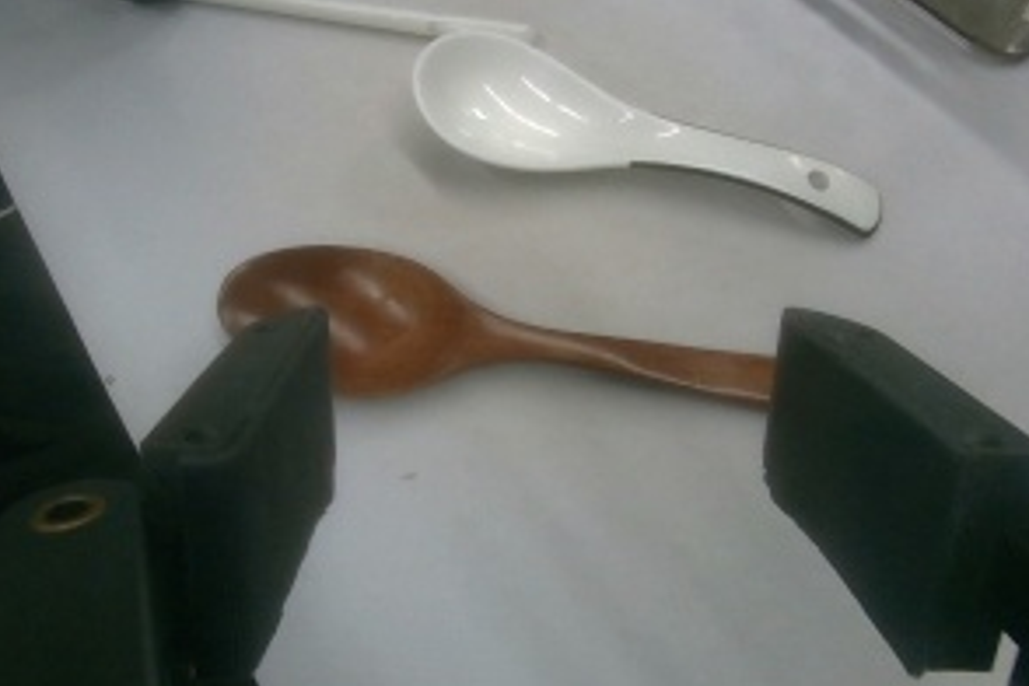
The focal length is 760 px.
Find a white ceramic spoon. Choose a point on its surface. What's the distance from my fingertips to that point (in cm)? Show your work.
Where the fingertips would meet: at (542, 349), depth ≈ 11.2 cm
White ceramic spoon: at (516, 110), depth ≈ 22.0 cm
Forward = object depth − fingertip depth = 22.0 − 11.2 = 10.8 cm
Right of the fingertips ≈ 0.1 cm
Down from the fingertips ≈ -6.3 cm
Distance = √(forward² + right² + down²) = √(10.8² + 0.1² + (-6.3)²) = 12.5 cm
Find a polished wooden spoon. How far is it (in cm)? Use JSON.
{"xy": [414, 334], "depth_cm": 19.2}
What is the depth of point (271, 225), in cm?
22.8
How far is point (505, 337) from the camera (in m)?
0.195
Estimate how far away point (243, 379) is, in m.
0.080
